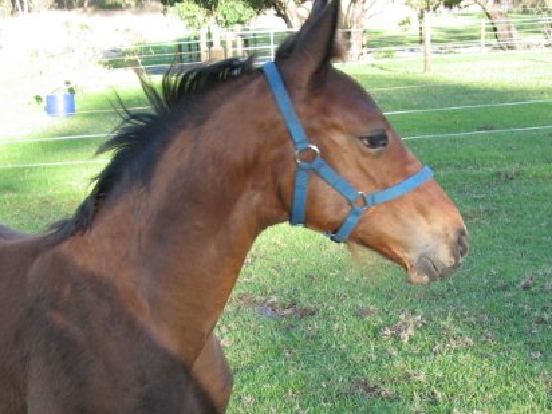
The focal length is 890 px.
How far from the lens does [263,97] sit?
252 cm

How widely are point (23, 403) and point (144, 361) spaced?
0.49 m

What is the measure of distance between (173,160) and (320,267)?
5.96 meters

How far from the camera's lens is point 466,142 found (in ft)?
47.2

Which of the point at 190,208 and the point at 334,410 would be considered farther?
the point at 334,410

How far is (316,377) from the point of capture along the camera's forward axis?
578 centimetres

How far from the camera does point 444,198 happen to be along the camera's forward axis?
251cm

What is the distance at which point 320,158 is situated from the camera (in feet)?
8.05

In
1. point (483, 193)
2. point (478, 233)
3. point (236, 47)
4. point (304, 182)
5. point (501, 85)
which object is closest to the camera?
point (304, 182)

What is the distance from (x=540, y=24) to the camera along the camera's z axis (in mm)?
43238

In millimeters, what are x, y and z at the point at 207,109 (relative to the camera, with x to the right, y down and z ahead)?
(-201, -278, 2625)

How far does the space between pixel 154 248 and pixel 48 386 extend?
51 centimetres

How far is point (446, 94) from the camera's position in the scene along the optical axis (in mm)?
20811

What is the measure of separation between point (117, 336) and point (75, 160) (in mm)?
12997

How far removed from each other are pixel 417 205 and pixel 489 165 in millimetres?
10537

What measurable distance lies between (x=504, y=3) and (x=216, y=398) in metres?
49.8

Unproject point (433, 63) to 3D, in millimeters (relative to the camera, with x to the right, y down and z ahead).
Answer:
(4888, -4382, 28579)

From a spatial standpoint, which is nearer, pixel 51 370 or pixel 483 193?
pixel 51 370

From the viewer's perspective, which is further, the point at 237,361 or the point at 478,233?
the point at 478,233

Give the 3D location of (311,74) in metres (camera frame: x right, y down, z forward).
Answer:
(0.09, -0.35, 2.47)

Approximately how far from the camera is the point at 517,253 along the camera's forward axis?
8.29 metres

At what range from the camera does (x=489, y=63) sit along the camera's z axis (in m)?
28.4

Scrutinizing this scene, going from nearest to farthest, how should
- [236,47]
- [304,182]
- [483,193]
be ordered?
[304,182], [483,193], [236,47]
